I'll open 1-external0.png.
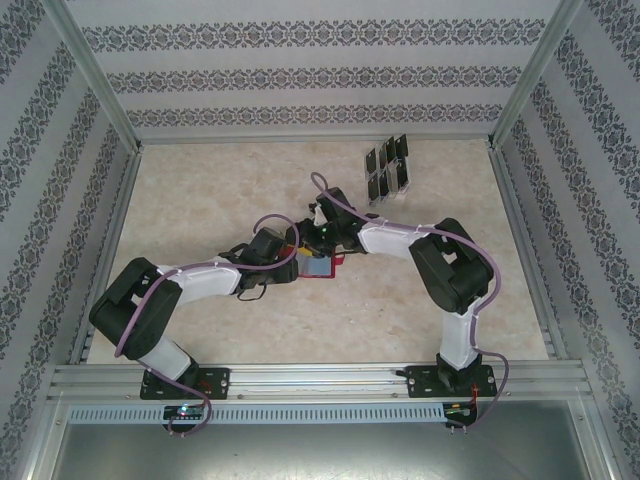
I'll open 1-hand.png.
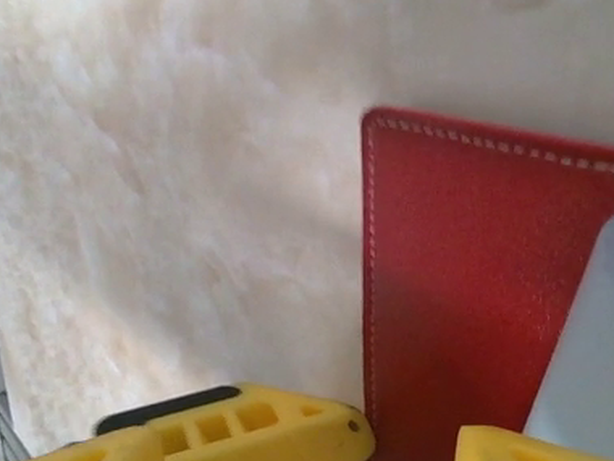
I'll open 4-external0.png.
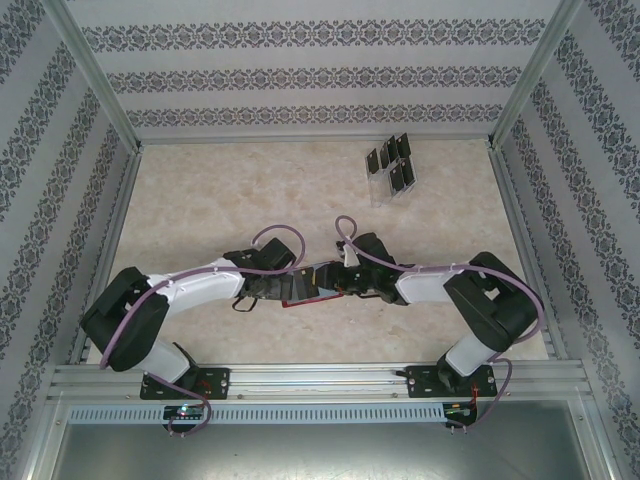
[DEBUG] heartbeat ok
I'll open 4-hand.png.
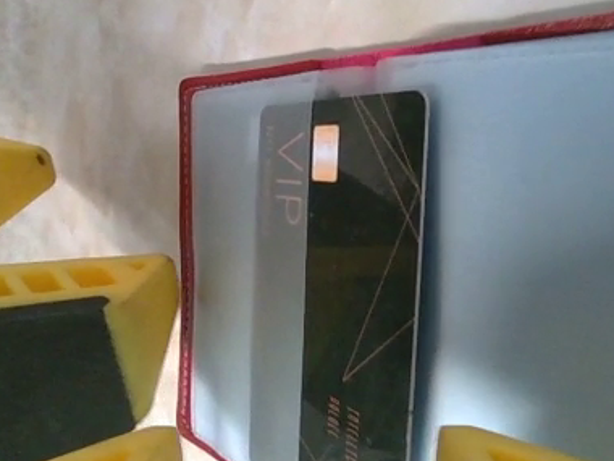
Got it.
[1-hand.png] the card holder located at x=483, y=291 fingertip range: 5.6 cm
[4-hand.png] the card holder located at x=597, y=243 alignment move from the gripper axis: right by 4.2 cm; up by 2.8 cm
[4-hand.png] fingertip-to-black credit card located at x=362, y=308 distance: 4.0 cm
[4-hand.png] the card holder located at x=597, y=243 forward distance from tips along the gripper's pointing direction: 1.3 cm
